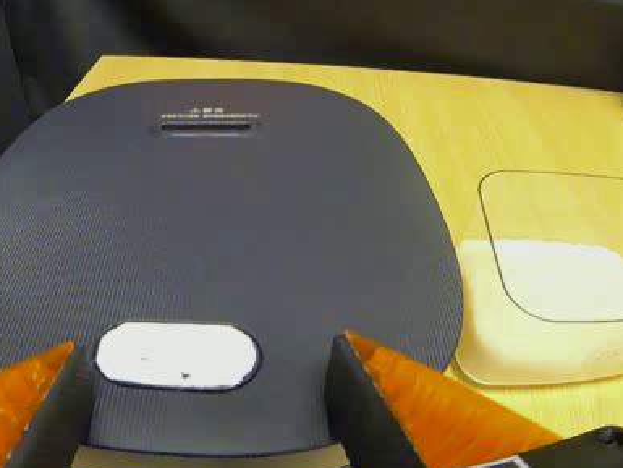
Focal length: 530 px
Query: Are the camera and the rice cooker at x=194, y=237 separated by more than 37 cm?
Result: No.
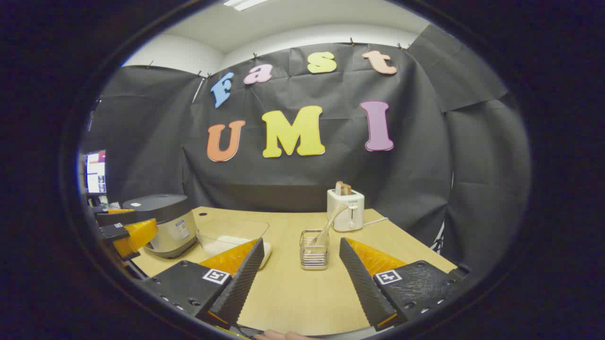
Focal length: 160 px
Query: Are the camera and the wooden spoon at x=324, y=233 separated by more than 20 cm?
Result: Yes.
